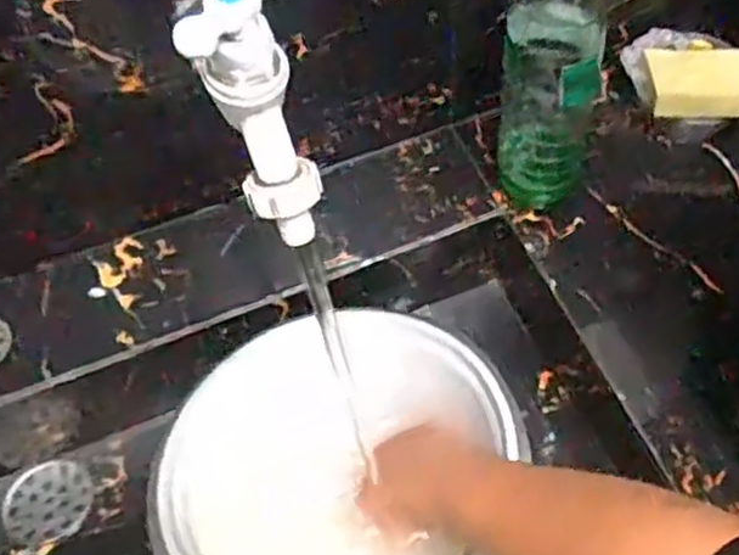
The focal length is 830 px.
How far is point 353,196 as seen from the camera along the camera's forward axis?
728 millimetres

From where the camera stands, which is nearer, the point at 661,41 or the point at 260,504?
the point at 260,504

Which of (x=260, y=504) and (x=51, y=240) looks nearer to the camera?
(x=260, y=504)

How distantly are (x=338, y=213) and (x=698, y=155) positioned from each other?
0.34 meters

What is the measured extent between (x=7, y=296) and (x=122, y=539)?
217 mm

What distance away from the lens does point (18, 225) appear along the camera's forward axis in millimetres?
710

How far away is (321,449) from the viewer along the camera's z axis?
23.93 inches

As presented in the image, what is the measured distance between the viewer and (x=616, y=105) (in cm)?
78.3

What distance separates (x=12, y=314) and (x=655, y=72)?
58.0cm

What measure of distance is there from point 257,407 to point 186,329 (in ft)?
0.38

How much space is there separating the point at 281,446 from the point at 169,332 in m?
0.15

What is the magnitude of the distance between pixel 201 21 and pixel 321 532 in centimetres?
39.2

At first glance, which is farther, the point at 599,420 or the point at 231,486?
the point at 599,420

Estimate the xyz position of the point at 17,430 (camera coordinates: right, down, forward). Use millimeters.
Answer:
(-292, 128, 752)

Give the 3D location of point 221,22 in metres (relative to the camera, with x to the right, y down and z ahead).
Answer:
(-0.051, -0.090, 0.301)

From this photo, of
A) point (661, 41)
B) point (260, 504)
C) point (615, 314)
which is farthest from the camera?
point (661, 41)

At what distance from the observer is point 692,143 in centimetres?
75.0

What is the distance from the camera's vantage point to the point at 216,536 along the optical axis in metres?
0.59

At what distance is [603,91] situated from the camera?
790 millimetres

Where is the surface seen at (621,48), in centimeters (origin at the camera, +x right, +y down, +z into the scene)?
(23.9, -21.8, 76.2)

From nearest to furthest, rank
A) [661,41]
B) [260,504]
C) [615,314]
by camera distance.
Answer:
[260,504] < [615,314] < [661,41]

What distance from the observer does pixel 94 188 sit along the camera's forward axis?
0.72m

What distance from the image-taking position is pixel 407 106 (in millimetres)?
726
